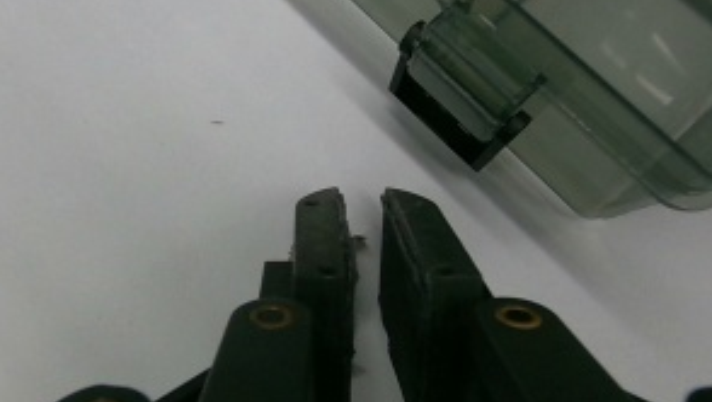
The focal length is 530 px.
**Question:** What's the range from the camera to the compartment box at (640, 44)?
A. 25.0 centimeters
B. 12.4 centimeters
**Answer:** B

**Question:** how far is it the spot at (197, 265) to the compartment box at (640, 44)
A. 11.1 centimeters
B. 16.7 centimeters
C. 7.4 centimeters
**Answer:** A

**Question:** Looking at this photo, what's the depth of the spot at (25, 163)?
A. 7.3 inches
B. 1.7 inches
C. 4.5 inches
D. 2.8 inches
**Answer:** C

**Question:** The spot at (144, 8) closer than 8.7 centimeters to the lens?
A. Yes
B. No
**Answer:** B

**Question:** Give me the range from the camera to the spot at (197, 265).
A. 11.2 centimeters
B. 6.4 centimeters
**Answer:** A

